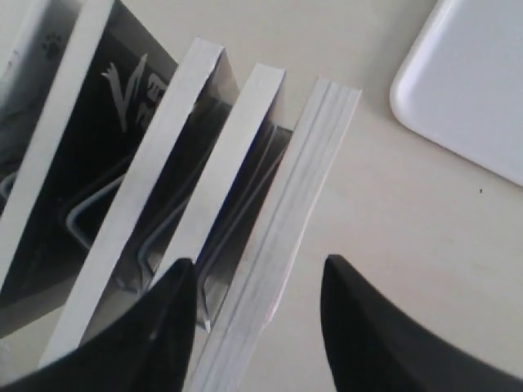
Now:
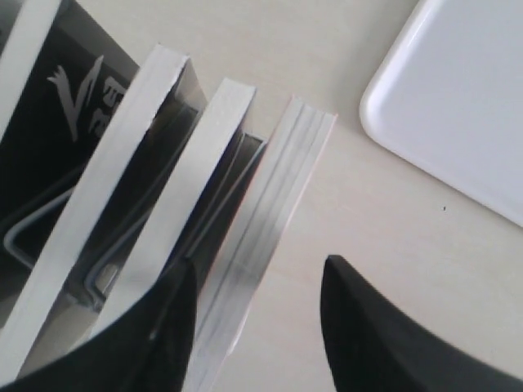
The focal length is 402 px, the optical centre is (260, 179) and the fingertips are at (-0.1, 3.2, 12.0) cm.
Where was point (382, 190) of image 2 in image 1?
[415, 176]
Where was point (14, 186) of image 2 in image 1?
[75, 172]
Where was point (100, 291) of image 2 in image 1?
[151, 269]
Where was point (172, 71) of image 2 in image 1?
[210, 60]
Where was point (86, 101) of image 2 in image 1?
[133, 96]
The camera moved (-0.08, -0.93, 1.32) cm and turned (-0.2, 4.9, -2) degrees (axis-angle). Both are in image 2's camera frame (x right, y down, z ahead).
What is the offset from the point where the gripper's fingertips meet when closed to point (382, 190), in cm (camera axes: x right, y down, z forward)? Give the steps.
In image 1: (415, 176)
Lens distortion: small
With the camera's turn undone = (415, 176) rotated by (0.2, -4.9, 2) degrees = (377, 179)
Disparity in y = 179 − 190 = -11 px
Pixels from centre = 179 − 179 = 0 px
Depth = (focal length × move down − pixels from centre × move ahead) ÷ disparity = (402 × (-0.93) − 0 × 1.32) ÷ (-11) = (-373.86 − 0) ÷ (-11) = -373.86 ÷ (-11) = 34.0 cm
Right of the camera = (x − centre x) × depth ÷ focal length = (382 − 260) × 34.0 ÷ 402 = 10.3 cm
Down from the camera = (y − centre y) × depth ÷ focal length = (190 − 179) × 34.0 ÷ 402 = 0.9 cm
From the fingertips = (right, down, depth) − fingertips = (10.3, 0.9, 34.0) − (-0.1, 3.2, 12.0) = (10.4, -2.3, 22.0) cm
Is that point where the fingertips would close? no
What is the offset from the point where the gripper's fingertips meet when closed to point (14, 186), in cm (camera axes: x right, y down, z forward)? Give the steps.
In image 1: (75, 172)
Lens distortion: small
With the camera's turn undone = (75, 172) rotated by (0.2, -4.9, 2) degrees = (32, 163)
Disparity in y = 163 − 186 = -23 px
Pixels from centre = 163 − 179 = -16 px
Depth = (focal length × move down − pixels from centre × move ahead) ÷ disparity = (402 × (-0.93) − (-16) × 1.32) ÷ (-23) = (-373.86 − (-21.12)) ÷ (-23) = -352.74 ÷ (-23) = 15.3 cm
Right of the camera = (x − centre x) × depth ÷ focal length = (14 − 260) × 15.3 ÷ 402 = -9.4 cm
Down from the camera = (y − centre y) × depth ÷ focal length = (186 − 179) × 15.3 ÷ 402 = 0.3 cm
From the fingertips = (right, down, depth) − fingertips = (-9.4, 0.3, 15.3) − (-0.1, 3.2, 12.0) = (-9.3, -2.9, 3.3) cm
Is that point where the fingertips would close? no
